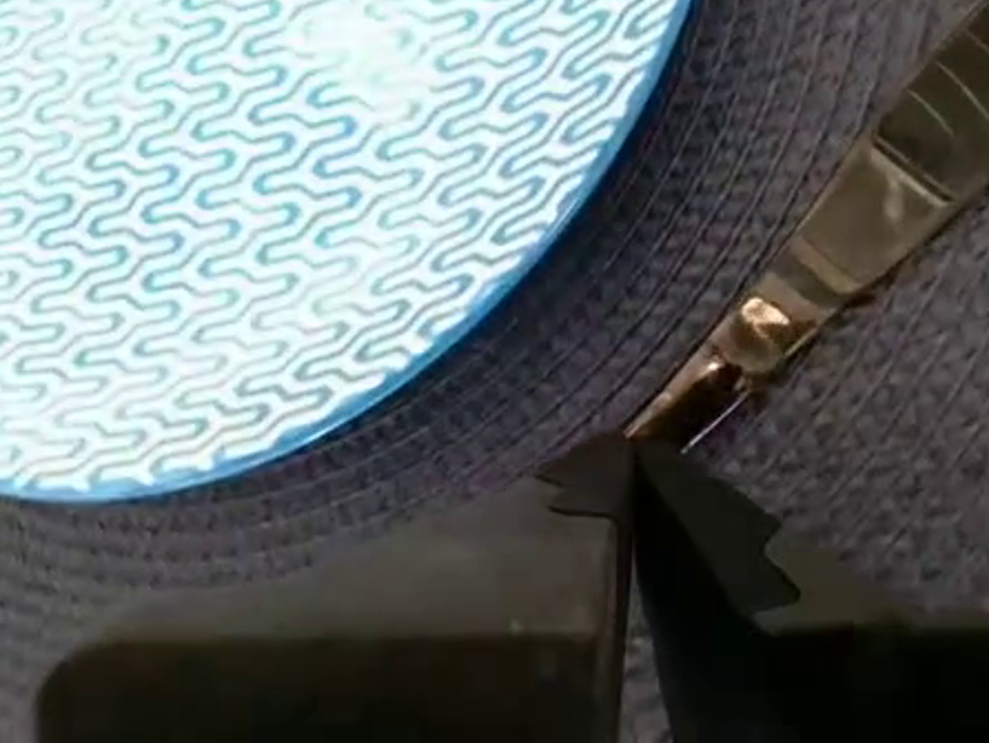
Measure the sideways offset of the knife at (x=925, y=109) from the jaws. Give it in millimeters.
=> right: 45
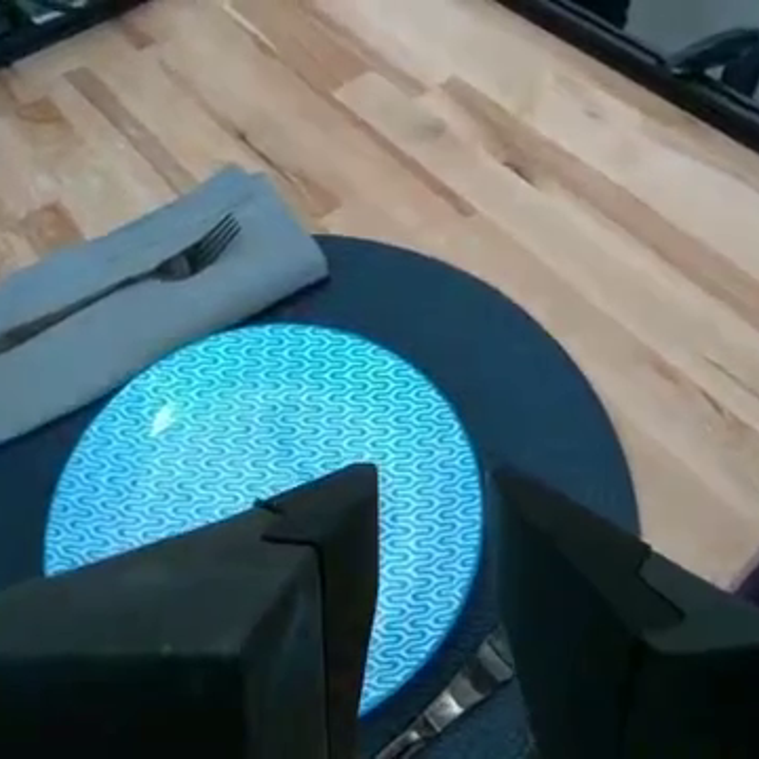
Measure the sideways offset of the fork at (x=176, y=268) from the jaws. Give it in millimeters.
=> left: 139
